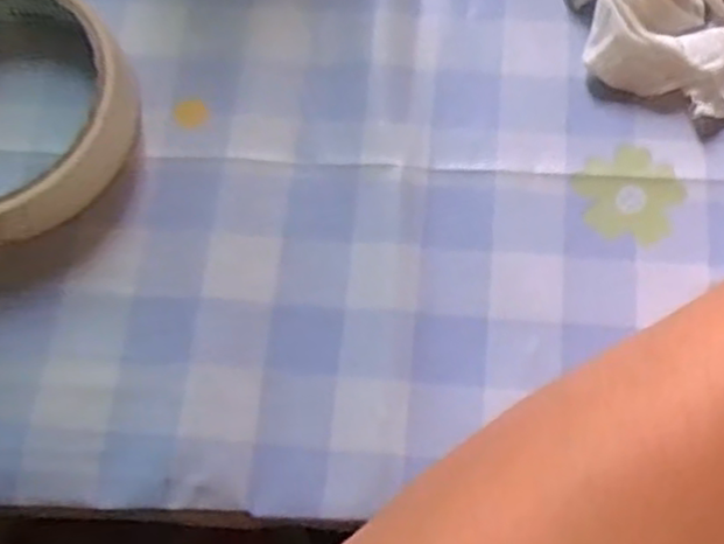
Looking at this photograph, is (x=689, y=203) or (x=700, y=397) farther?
(x=689, y=203)

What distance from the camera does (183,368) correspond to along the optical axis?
0.819 ft

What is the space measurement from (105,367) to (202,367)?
29 mm

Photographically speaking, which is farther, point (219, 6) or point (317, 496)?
point (219, 6)

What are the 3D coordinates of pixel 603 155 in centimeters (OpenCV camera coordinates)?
(7.6, -3.6, 25.4)

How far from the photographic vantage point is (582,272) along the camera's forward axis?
0.797 feet

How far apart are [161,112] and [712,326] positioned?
185 millimetres

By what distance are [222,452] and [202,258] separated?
0.058 m

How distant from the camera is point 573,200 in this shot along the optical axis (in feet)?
0.823

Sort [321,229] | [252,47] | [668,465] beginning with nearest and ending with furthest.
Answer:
[668,465] < [321,229] < [252,47]

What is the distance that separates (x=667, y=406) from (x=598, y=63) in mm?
127

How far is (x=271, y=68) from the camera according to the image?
11.07 inches

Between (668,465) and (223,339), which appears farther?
(223,339)

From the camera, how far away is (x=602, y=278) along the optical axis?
242mm

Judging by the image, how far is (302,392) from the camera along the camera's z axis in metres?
0.244

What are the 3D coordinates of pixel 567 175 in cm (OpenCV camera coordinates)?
(6.4, -3.0, 25.4)

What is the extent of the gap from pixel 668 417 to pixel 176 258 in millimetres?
153

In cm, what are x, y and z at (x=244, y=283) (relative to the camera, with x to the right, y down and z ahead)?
(-3.4, 0.3, 25.6)

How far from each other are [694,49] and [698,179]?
40mm

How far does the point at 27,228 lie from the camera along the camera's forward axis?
0.870 feet

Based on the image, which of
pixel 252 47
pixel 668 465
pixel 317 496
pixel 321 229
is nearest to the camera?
pixel 668 465

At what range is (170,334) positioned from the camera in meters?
0.254

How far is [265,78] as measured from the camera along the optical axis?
0.280 meters
